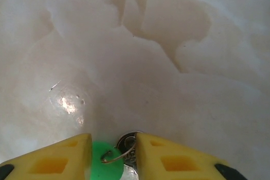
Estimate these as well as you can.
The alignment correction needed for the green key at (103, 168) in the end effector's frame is 0.5 cm to the left and 1.1 cm down.
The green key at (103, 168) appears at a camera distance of 9.3 cm.
